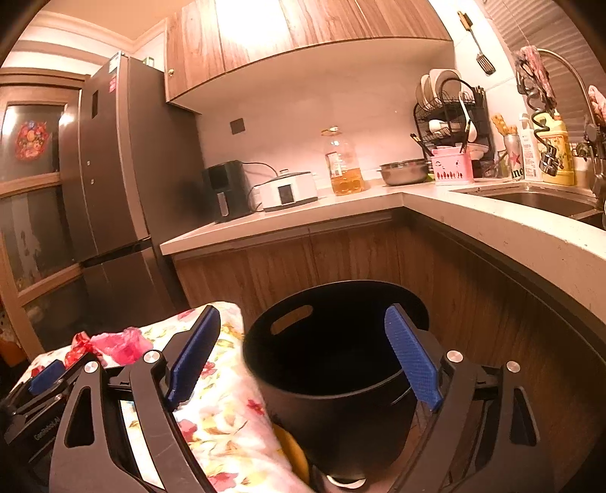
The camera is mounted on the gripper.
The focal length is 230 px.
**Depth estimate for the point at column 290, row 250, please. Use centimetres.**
Looks like 82.9 centimetres.

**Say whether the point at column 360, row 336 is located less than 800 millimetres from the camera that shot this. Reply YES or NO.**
YES

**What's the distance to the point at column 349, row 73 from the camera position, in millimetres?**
Roughly 1070 millimetres.

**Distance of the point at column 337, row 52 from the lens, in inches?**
Around 33.0 inches.

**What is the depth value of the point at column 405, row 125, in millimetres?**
I'd say 1122 millimetres.

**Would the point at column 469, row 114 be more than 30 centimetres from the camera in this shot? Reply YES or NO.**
YES

